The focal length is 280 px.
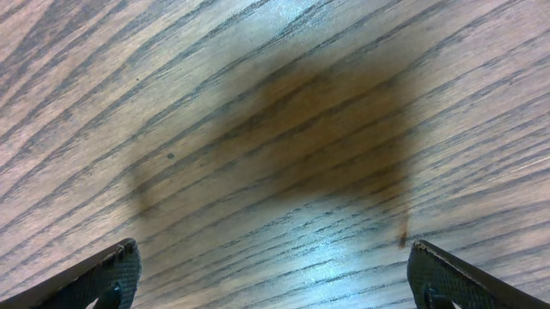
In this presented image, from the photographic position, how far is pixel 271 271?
11.1 centimetres

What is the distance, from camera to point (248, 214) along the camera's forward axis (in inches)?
4.13

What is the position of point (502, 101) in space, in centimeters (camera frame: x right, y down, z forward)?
(7.1, -1.6, 8.6)

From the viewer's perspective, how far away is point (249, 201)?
0.339 feet

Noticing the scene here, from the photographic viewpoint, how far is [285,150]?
9.7cm

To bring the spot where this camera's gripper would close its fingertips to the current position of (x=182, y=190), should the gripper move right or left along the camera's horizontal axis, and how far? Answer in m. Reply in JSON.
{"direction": "left", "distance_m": 0.034}

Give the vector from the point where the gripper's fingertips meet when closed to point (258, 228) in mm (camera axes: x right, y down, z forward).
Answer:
(-5, -6, 12)

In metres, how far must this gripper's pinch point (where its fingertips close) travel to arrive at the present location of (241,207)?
0.021

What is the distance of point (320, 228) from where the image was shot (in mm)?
104

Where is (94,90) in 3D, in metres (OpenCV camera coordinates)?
(-0.062, -0.022, 0.097)

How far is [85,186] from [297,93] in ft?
0.294

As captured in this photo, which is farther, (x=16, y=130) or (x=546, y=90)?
(x=16, y=130)

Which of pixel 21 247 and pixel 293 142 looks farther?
pixel 21 247

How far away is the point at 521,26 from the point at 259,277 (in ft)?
0.396

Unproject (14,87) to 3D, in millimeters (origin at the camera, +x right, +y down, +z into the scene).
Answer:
(-93, -24, 100)

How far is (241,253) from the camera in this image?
110mm

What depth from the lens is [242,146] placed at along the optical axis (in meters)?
0.098

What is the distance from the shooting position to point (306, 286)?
0.367 feet

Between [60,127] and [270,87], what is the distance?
0.079m

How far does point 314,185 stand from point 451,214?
0.163 ft

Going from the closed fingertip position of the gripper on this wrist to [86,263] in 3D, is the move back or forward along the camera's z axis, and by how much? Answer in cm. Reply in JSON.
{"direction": "back", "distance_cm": 2.2}

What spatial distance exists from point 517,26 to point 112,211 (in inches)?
5.92

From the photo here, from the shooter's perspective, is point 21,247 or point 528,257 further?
point 21,247

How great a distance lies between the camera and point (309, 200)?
0.332 feet
